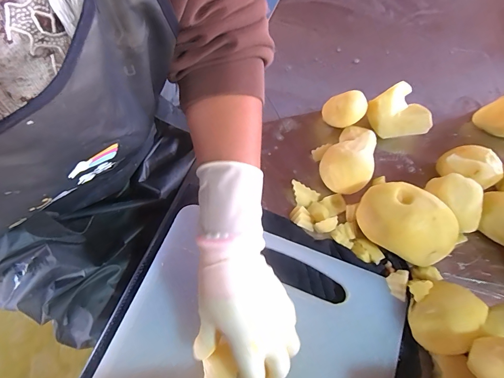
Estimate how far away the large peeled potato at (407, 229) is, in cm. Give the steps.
Edges: (362, 195), (454, 247)
Actual size ≈ 11.8 cm
Apparent size = √((454 − 362)² + (247 − 195)²) = 106 px
Focal length ≈ 320 px
Distance from the camera = focal length × actual size / apparent size = 320 × 11.8 / 106 = 35.6 cm
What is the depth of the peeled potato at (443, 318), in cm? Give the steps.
Edges: (468, 289), (424, 348)
Actual size ≈ 7.2 cm
Apparent size = √((468 − 424)² + (348 − 289)²) = 74 px
Distance from the camera = focal length × actual size / apparent size = 320 × 7.2 / 74 = 31.1 cm
